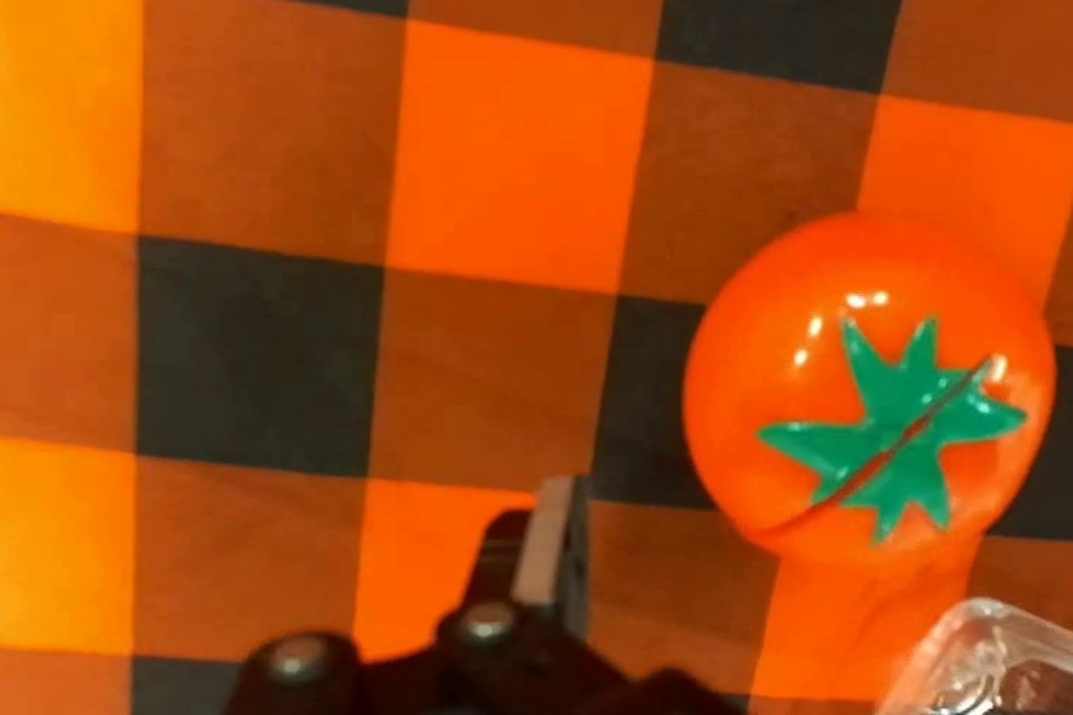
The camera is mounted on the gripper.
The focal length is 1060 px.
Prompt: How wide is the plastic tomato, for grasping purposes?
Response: The plastic tomato: about 5.6cm.

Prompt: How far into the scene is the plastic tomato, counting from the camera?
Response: About 15.6cm.

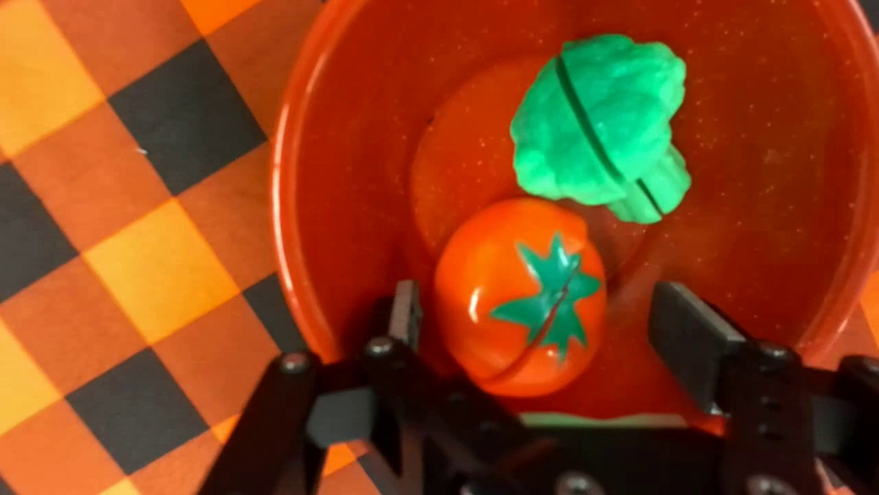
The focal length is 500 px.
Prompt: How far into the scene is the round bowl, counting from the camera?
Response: About 14.0cm.

